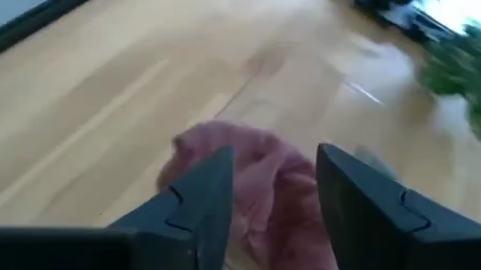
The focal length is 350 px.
What is the fingertip distance to the red cap near (257, 178) in meters? Round it. 0.18 m.
